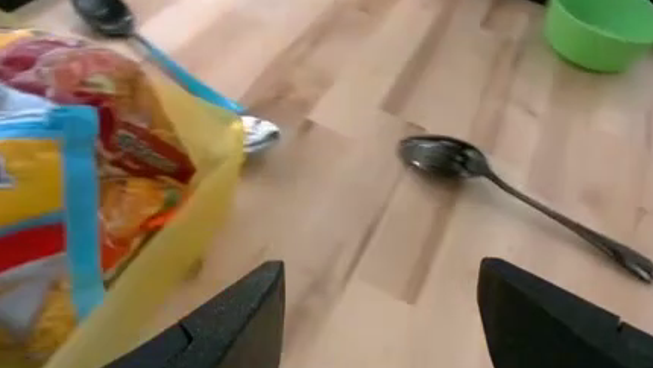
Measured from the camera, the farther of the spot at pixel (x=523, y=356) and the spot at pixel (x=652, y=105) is the spot at pixel (x=652, y=105).
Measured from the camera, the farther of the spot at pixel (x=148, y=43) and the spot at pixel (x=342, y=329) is the spot at pixel (x=148, y=43).
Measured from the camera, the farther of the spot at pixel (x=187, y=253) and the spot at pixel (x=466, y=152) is the spot at pixel (x=466, y=152).
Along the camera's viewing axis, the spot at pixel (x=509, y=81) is 0.462 metres out.
